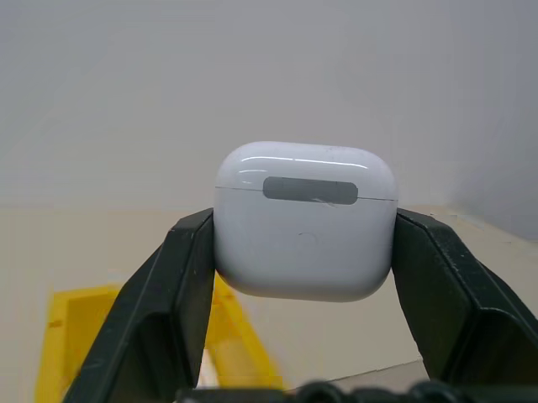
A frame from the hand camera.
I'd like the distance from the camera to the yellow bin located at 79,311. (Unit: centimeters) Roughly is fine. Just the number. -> 21
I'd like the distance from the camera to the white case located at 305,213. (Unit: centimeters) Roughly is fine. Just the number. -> 9
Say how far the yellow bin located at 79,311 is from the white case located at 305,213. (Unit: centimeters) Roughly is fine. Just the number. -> 19
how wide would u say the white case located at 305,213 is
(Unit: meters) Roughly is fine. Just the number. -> 0.05
